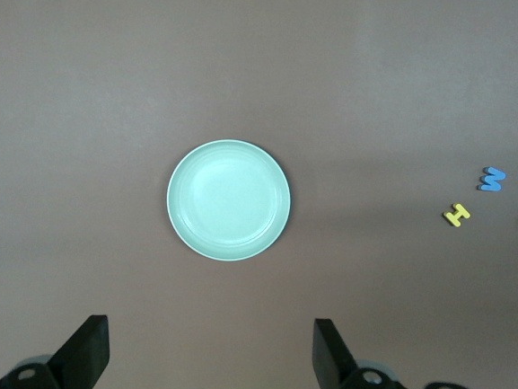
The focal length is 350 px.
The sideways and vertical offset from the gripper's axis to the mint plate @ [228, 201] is 0.1 centimetres to the right and 2.9 centimetres up.
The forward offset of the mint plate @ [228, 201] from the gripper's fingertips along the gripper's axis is 42.6 centimetres.
